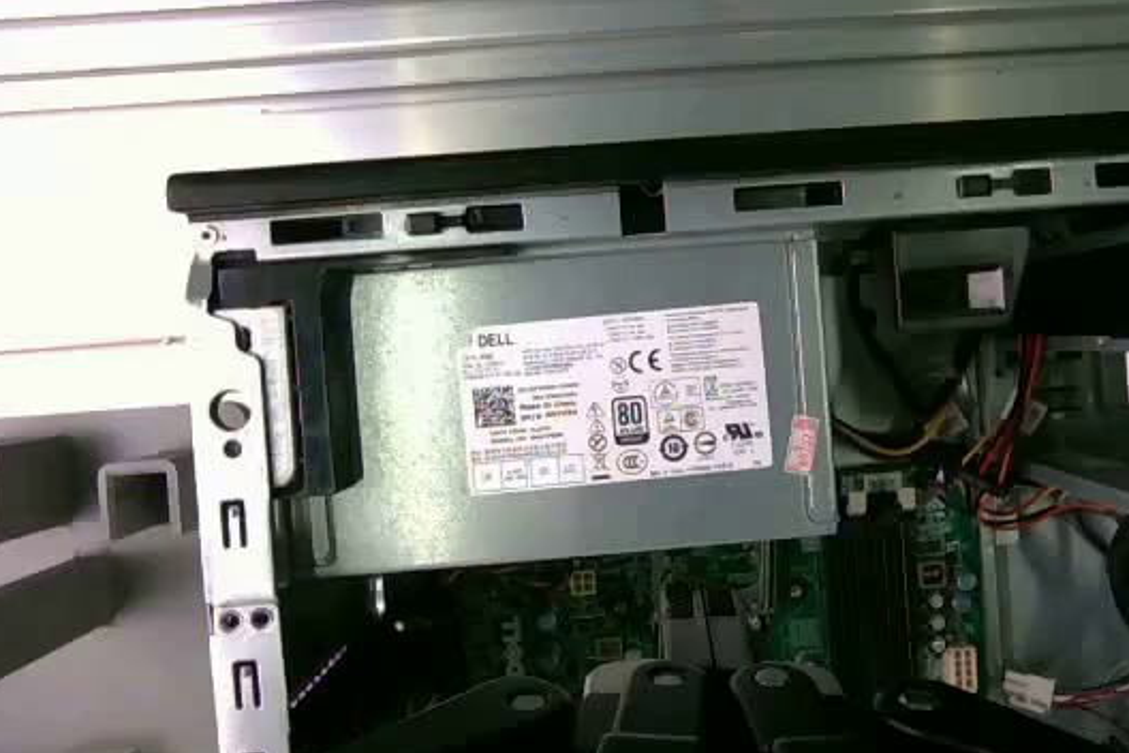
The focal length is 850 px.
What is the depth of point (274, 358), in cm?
20.0
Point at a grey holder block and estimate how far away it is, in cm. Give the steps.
Position in the image: (33, 473)
Edge pixels: (33, 439), (33, 533)
Span in the image = 533 - 439 = 94 px
Real span ≈ 3.8 cm
Distance from the camera = focal length × real span / span in the image = 850 × 3.8 / 94 = 34.4 cm
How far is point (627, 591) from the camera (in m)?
0.36
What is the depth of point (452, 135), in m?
0.37
